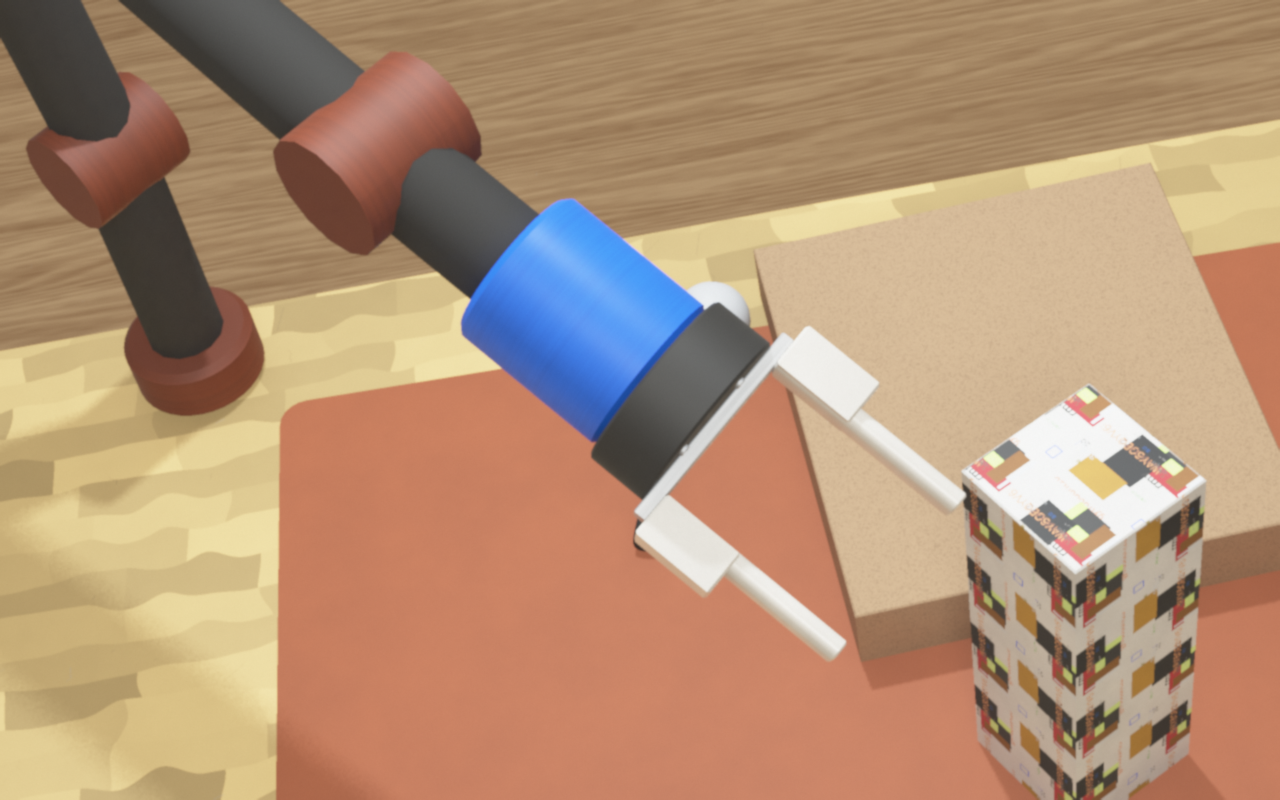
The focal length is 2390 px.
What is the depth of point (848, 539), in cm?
117.6
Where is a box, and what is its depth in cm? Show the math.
Location: (1083, 601)
Endpoints: (969, 592), (1198, 592)
Size in the image = 1198 - 969 = 229 px
Actual size ~ 9.7 cm
Depth = focal length * actual size / size in the image = 2390 * 9.7 / 229 = 101.2 cm
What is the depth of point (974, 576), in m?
1.030
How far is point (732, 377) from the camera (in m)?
0.904
